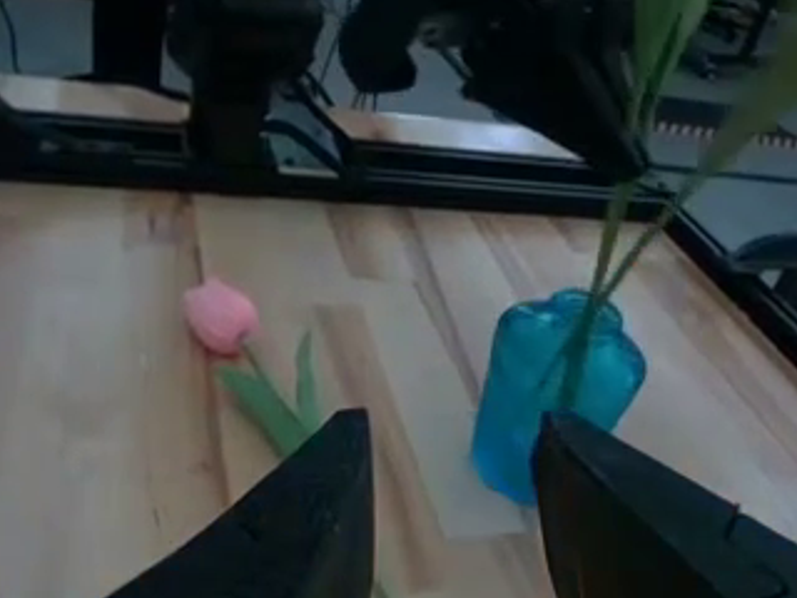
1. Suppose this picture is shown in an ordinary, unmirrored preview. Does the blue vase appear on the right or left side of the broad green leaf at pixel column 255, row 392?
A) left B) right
B
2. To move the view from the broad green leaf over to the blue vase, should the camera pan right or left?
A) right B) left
A
